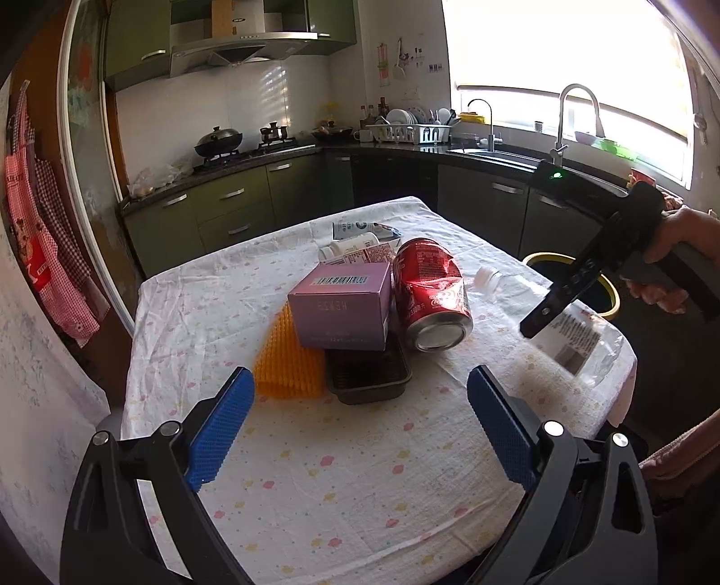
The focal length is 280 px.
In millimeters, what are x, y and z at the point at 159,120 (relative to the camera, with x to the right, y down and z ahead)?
(-1333, -1183, 1213)

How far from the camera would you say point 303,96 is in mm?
1762

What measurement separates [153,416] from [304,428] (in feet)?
0.550

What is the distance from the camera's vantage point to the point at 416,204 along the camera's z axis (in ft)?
1.994

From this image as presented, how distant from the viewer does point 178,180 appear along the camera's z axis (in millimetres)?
1326

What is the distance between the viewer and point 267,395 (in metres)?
0.234

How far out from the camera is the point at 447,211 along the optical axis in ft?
3.547

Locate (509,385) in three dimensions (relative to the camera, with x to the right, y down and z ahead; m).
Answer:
(0.143, 0.084, 0.223)

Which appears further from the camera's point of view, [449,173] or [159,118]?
[159,118]

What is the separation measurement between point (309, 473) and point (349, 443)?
0.040m

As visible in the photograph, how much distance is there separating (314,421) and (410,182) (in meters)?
1.172

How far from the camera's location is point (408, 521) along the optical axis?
140 millimetres

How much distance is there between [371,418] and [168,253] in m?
1.537

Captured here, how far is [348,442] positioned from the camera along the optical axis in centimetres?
19.8

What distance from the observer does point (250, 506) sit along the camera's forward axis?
5.91 inches

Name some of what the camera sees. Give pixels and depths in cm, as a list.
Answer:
- white dotted cloth [314, 472]: 17.7 cm
- dark tray [369, 373]: 21.7 cm
- purple box [341, 306]: 21.9 cm
- dented red cola can [431, 295]: 24.0 cm

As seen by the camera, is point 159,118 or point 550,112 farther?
point 159,118

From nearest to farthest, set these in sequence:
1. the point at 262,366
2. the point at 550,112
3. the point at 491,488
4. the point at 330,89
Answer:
the point at 491,488 < the point at 262,366 < the point at 550,112 < the point at 330,89
